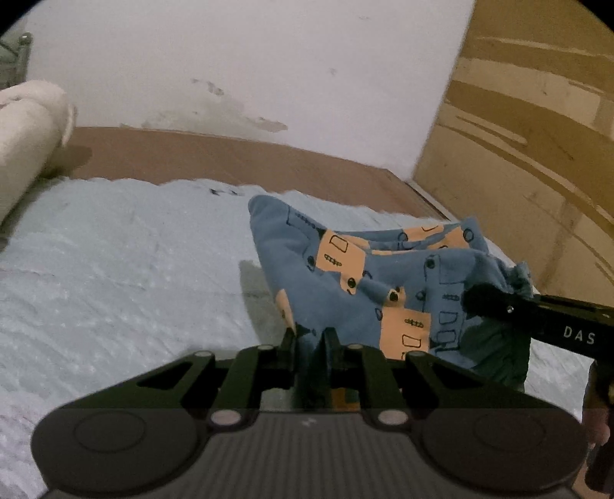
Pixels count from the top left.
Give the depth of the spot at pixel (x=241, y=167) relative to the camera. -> 861mm
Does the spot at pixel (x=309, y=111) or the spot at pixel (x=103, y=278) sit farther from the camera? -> the spot at pixel (x=309, y=111)
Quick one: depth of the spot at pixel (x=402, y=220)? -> 738mm
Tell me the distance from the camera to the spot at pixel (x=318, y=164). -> 1128mm
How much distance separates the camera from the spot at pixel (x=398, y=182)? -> 1237mm
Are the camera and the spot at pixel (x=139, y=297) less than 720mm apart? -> yes
